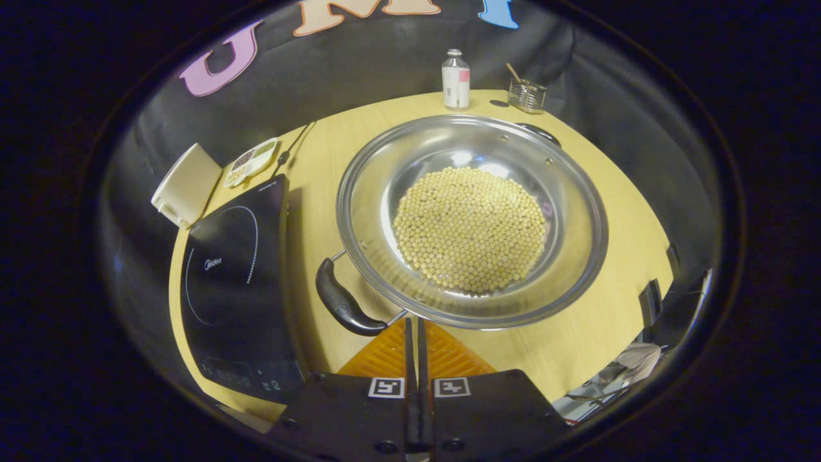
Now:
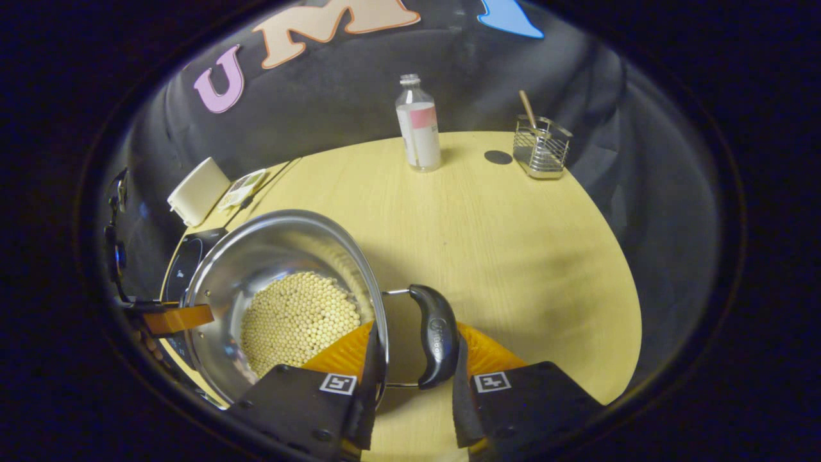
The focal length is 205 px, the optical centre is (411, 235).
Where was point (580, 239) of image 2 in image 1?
[571, 142]
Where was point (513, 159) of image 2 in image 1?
[509, 104]
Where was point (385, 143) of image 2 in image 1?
[407, 99]
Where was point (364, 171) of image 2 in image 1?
[409, 116]
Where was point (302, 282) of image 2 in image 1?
[444, 179]
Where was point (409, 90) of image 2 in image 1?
[454, 58]
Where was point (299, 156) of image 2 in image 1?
[314, 120]
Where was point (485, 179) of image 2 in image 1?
[502, 115]
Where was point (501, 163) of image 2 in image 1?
[503, 106]
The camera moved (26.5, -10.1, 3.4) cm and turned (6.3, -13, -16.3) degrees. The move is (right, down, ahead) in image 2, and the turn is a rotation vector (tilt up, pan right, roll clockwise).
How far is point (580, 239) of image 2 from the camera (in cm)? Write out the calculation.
Same point in image 1: (571, 142)
Lens distortion: too large to triangulate
Estimated depth ≈ 21.7 cm
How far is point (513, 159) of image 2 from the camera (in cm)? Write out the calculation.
Same point in image 1: (509, 104)
Lens distortion: too large to triangulate
Estimated depth ≈ 34.3 cm
